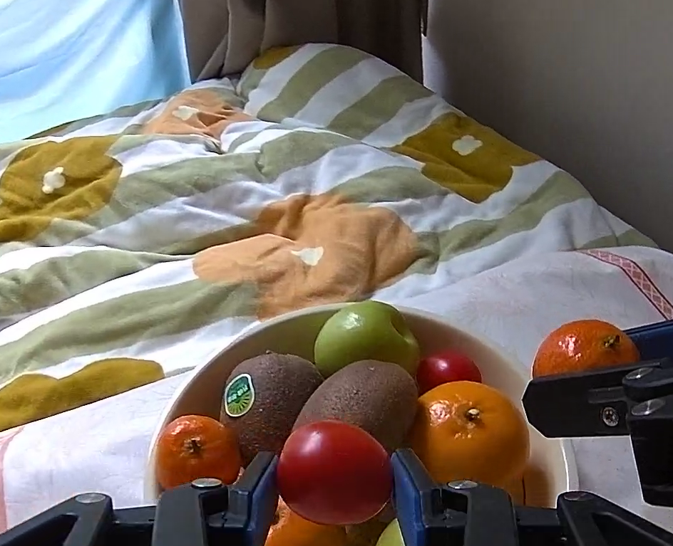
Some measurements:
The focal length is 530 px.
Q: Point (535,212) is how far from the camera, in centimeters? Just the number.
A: 69.4
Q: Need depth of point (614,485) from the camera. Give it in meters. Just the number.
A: 0.237
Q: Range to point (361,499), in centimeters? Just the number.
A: 12.9
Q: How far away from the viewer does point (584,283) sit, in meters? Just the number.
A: 0.362
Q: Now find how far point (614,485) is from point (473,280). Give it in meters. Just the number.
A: 0.182
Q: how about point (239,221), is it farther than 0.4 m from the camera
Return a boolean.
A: True
